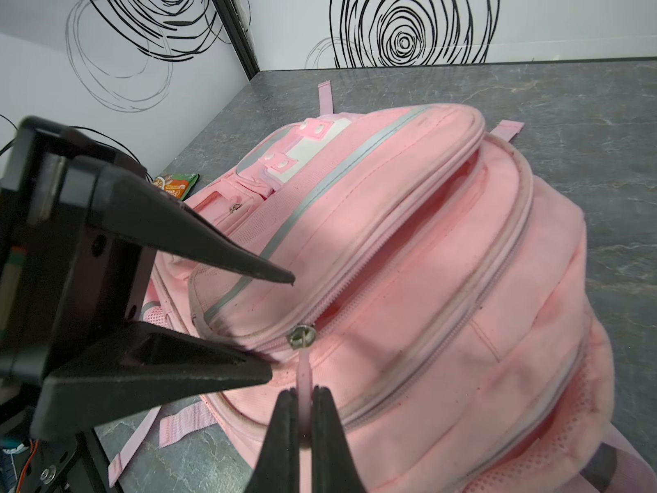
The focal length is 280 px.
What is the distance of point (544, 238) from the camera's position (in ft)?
0.57

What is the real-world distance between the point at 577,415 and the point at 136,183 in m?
0.24

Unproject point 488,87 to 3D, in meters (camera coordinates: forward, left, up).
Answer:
(0.435, -0.236, 0.223)

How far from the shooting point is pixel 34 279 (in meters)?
0.08

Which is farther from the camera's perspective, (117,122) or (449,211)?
(117,122)

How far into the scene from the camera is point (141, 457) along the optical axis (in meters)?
0.28

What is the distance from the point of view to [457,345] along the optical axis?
14.3 cm

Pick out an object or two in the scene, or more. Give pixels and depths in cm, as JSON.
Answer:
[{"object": "metal slider", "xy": [302, 335], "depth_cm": 12.3}]

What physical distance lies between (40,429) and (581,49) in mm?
660

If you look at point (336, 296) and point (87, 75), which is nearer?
point (336, 296)

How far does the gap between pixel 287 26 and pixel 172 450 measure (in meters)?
0.79

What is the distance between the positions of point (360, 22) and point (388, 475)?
0.68m

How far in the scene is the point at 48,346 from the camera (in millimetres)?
79

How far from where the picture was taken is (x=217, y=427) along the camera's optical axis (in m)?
0.27

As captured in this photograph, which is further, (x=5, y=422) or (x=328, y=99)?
(x=328, y=99)

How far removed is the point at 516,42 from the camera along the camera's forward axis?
0.46 metres

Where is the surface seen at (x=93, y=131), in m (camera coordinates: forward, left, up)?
(0.523, 0.488, 0.223)

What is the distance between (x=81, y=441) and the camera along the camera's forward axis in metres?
0.30
